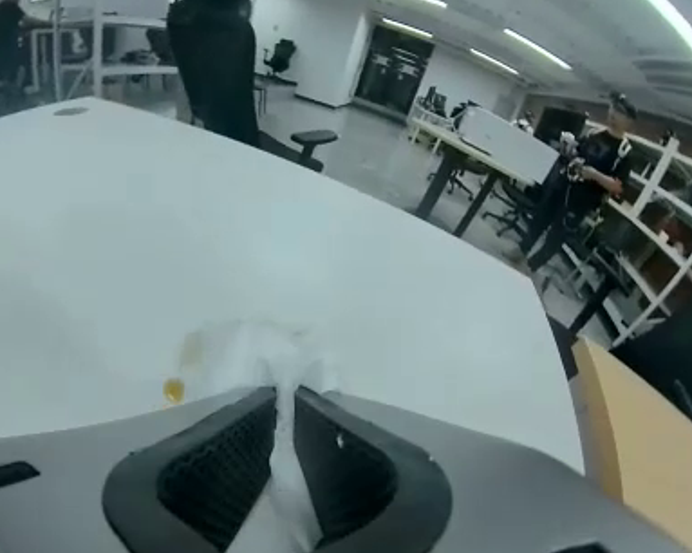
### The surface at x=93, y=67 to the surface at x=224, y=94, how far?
It's about 1.452 metres.

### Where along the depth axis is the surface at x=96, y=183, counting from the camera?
Its depth is about 0.164 metres.

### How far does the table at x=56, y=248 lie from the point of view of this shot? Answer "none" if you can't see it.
Somewhere near 0.110 metres.

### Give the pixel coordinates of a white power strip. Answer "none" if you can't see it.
none

